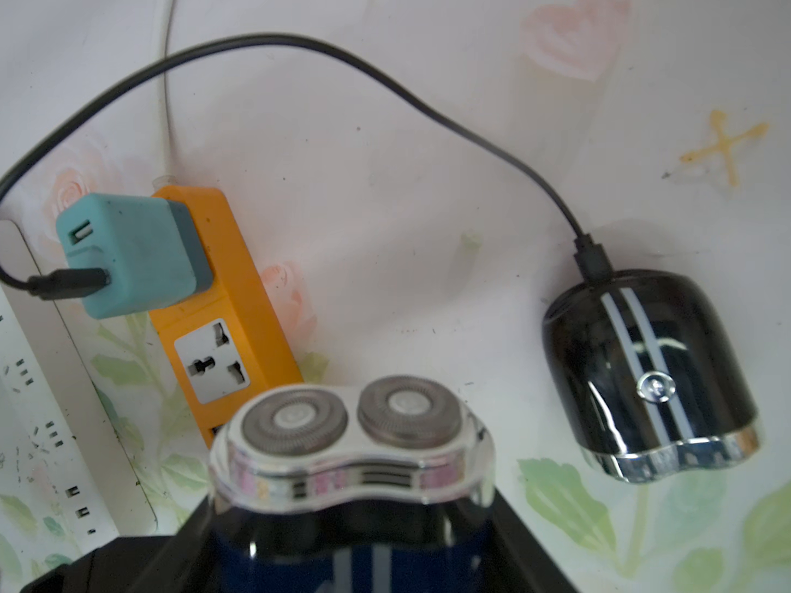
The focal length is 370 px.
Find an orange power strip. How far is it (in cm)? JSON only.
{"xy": [229, 353], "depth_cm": 18.1}
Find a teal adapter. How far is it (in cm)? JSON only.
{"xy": [127, 234], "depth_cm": 13.6}
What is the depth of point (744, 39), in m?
0.132
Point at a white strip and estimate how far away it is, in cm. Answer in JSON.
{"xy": [647, 332], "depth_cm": 12.8}
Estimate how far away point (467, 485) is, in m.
0.067
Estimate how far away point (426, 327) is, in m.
0.181
